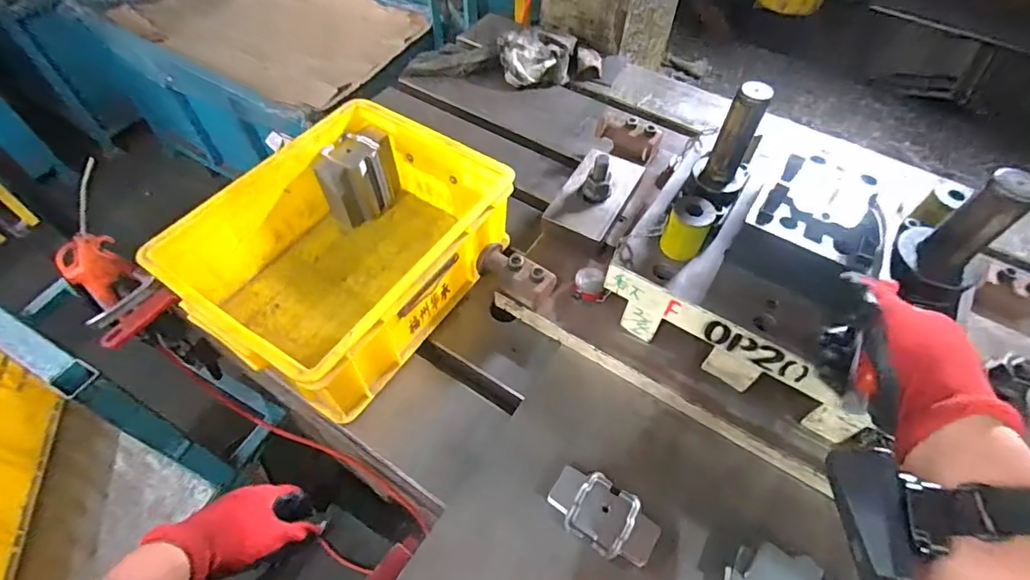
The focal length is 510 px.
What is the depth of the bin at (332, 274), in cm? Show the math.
Edges: (449, 137), (247, 368)
Real size: about 36.2 cm
Size in pixels = sqrt((449 - 247)^2 + (368 - 137)^2) = 307 px
Distance = focal length * real size / size in pixels = 510 * 36.2 / 307 = 60.1 cm
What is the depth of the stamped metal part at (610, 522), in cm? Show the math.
Edges: (554, 483), (653, 549)
Real size: about 11.4 cm
Size in pixels = sqrt((653 - 554)^2 + (549 - 483)^2) = 119 px
Distance = focal length * real size / size in pixels = 510 * 11.4 / 119 = 48.9 cm
